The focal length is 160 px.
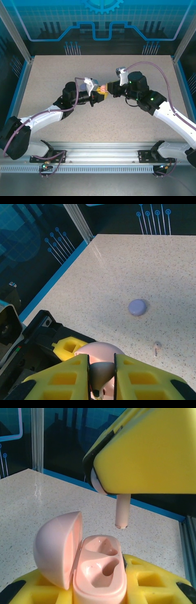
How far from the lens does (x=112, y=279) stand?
57.2cm

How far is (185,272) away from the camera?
456 millimetres

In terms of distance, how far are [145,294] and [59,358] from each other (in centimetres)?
38.2

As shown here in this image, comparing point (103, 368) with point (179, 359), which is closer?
point (103, 368)

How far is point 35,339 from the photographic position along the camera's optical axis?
0.487 feet

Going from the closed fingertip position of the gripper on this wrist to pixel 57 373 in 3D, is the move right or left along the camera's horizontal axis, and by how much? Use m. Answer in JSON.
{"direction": "left", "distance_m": 0.020}

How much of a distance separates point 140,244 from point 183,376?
1.572ft

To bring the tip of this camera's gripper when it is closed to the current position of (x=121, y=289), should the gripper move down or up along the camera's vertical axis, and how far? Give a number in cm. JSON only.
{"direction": "up", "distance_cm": 7.8}

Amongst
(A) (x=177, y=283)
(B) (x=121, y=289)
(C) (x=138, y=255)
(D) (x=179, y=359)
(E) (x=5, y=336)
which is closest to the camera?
(E) (x=5, y=336)

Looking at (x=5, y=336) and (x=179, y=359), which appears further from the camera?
(x=179, y=359)

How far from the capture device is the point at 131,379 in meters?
0.068

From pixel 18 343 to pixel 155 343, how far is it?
1.019 ft

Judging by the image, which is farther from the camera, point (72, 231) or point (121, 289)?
point (72, 231)

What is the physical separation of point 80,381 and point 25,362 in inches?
3.91

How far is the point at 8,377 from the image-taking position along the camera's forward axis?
12.6cm

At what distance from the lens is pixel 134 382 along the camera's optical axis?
69 millimetres

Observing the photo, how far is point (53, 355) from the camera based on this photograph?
146mm

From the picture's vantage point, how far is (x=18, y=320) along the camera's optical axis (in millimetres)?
115

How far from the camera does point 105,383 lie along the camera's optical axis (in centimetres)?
8.3

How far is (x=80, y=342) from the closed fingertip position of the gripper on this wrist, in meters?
0.054

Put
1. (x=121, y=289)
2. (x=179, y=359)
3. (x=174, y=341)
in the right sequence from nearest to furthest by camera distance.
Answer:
1. (x=179, y=359)
2. (x=174, y=341)
3. (x=121, y=289)

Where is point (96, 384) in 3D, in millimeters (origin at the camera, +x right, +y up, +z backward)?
(-1, -43, -82)

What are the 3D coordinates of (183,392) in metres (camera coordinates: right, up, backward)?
(0.029, -0.031, -0.052)

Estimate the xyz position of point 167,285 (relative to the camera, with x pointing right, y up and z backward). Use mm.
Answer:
(200, 48, -456)

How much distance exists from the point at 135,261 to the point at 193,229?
0.674 feet

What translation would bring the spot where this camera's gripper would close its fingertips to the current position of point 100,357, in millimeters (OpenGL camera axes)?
(-1, -4, -23)

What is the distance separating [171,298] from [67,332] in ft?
1.177
